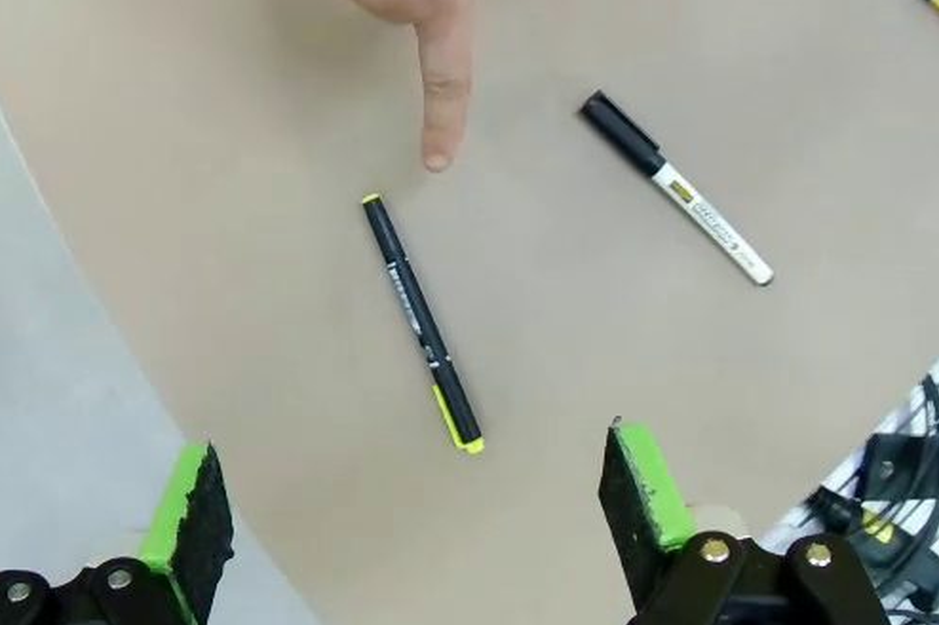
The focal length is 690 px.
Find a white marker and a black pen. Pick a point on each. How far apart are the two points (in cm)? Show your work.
White marker: pixel (607, 118), depth ≈ 32.8 cm
Black pen: pixel (451, 396), depth ≈ 32.1 cm
Difference in the image plane ≈ 15.6 cm
Depth difference = 32.8 − 32.1 = 0.7 cm
Straight-line distance = √(difference in the image plane² + depth difference²) = √(15.6² + 0.7²) = 15.6 cm
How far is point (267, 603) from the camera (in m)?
1.112
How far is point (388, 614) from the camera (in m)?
0.322
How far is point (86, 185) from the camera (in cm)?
33.2
